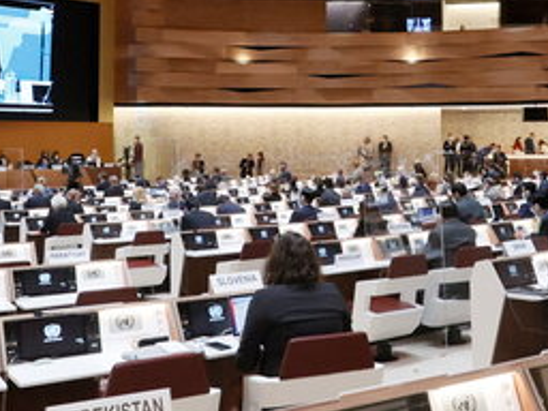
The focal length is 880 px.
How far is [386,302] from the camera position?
682 cm

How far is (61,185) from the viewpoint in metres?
23.8

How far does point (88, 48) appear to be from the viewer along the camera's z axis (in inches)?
1076

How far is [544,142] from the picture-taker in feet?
95.5

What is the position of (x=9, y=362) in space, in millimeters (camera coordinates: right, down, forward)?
(-1276, 759, 4505)

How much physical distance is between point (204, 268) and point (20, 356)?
165 inches

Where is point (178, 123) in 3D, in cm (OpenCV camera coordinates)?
(-314, -282, 3000)

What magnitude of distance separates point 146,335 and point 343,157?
26.0 m

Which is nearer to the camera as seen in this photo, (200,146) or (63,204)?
(63,204)

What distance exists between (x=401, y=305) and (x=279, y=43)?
73.9 ft

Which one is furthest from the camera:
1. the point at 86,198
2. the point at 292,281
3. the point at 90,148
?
the point at 90,148

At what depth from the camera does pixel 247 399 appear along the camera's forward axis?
4241 mm

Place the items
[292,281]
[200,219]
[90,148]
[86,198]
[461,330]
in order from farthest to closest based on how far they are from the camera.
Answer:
[90,148] → [86,198] → [200,219] → [461,330] → [292,281]

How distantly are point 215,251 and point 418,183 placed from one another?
1049 cm

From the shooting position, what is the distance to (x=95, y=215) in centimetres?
1263

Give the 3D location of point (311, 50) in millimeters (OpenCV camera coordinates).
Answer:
(1269, -5078, 28471)

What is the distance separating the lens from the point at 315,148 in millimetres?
30527

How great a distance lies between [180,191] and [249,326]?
43.9 feet

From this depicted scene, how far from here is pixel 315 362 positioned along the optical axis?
3956mm

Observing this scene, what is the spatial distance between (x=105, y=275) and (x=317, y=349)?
3.20m

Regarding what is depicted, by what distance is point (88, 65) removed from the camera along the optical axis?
27390mm

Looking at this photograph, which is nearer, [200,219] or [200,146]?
[200,219]

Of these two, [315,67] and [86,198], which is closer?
[86,198]
